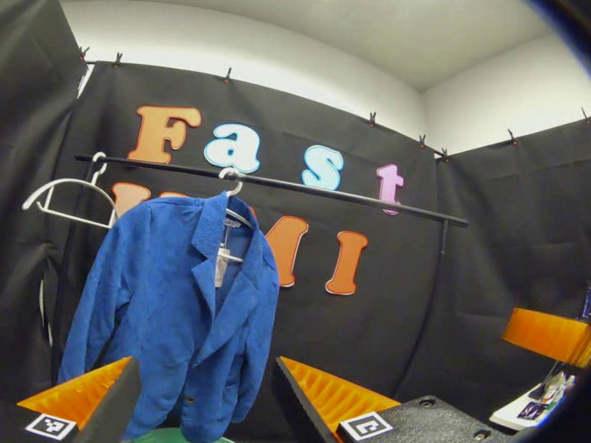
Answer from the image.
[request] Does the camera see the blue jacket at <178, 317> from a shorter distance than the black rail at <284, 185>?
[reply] Yep
